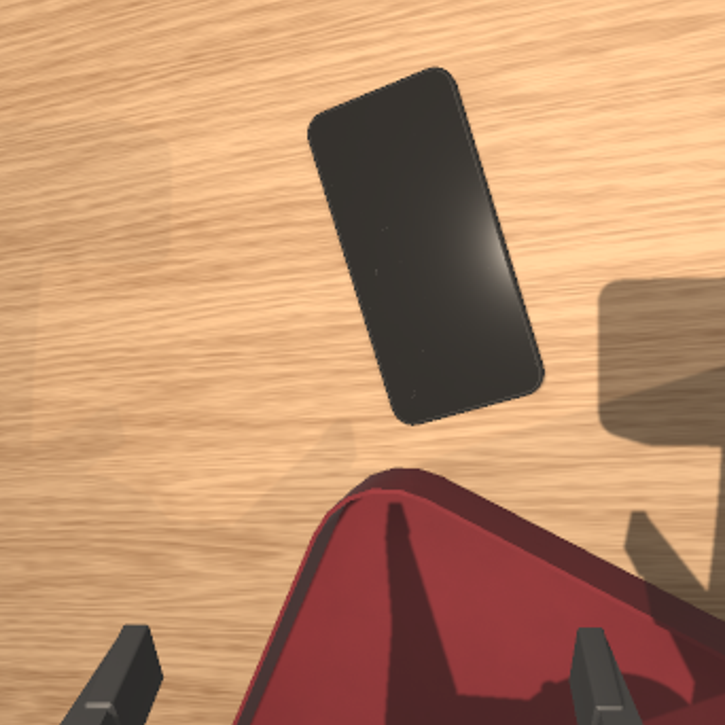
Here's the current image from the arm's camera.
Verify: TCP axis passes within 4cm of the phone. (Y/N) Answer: Y
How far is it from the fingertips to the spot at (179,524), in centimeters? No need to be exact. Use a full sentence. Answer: The straight-line distance between the gripper tips and the spot at (179,524) is 26cm.
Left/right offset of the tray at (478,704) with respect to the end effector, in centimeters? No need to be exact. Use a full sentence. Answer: The sideways correction needed to align the end effector with the tray is 3cm to the right.
